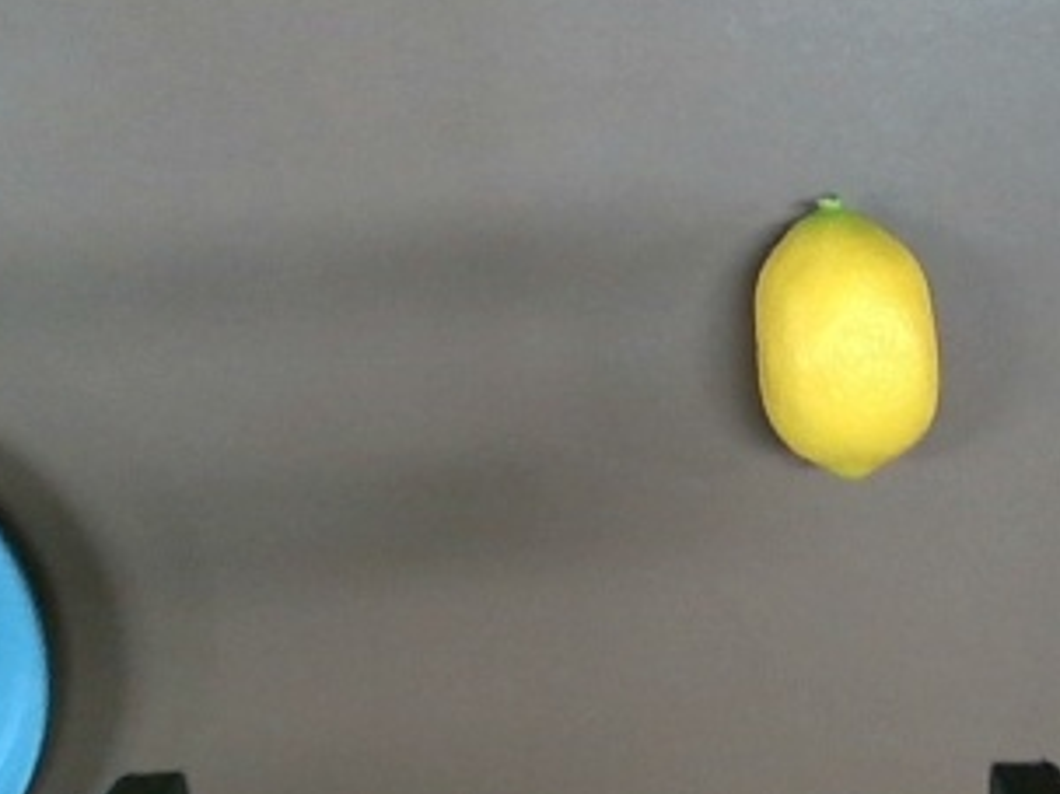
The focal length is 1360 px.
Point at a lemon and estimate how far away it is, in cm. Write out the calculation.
Location: (848, 341)
Endpoints: (837, 200), (855, 476)
Size in pixels = √((855 - 837)² + (476 - 200)²) = 277 px
True size ≈ 9.2 cm
Distance = focal length · true size / size in pixels = 1360 · 9.2 / 277 = 45.2 cm
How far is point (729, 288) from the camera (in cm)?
48.9
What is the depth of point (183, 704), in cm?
51.7
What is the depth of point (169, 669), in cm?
51.5
